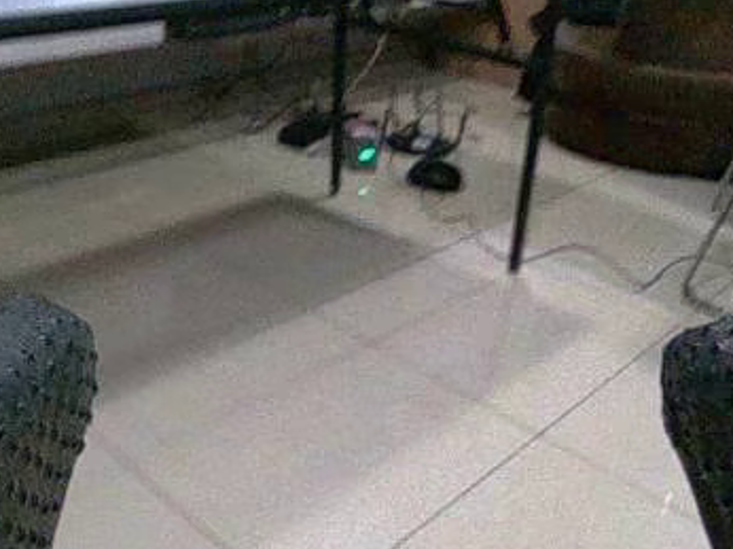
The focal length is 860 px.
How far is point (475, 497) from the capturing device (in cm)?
125.9

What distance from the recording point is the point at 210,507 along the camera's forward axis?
119.2cm

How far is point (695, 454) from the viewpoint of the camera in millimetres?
97

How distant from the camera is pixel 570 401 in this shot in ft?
4.870

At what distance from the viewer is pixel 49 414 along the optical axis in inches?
3.30

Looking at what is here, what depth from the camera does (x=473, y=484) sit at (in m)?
1.281

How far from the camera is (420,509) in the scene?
122.2 centimetres

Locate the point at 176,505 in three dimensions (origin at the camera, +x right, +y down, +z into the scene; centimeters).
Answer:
(-26.7, 32.2, 119.1)

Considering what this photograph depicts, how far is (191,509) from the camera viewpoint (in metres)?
1.189

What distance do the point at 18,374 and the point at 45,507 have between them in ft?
0.045

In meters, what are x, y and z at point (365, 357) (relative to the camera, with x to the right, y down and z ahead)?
(-0.006, 0.149, 1.559)

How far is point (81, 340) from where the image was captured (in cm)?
10.0

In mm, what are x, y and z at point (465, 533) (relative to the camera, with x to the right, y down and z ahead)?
(133, 355, 1193)
